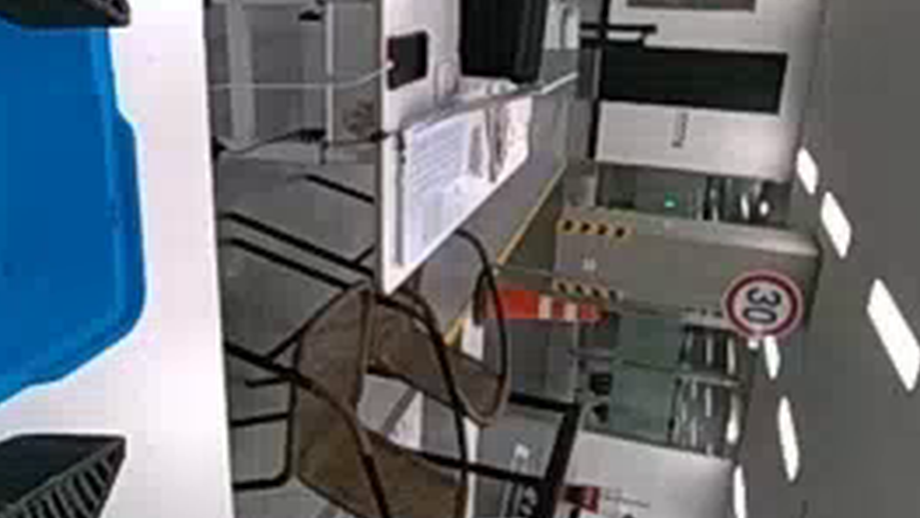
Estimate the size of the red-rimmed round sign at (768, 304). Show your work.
Real size ≈ 45.0 cm
Edge pixels: (725, 304), (802, 304)
Size in pixels = 802 − 725 = 77 px
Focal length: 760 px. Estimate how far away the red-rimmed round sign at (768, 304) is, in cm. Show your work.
Depth = focal length × real size / size in pixels = 760 × 45.0 / 77 = 444.2 cm
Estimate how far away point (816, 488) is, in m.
6.417
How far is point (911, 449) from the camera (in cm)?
452.3
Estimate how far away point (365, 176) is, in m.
2.982
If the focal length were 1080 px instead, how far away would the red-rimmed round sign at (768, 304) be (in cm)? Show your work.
Depth = focal length × real size / size in pixels = 1080 × 45.0 / 77 = 631.2 cm
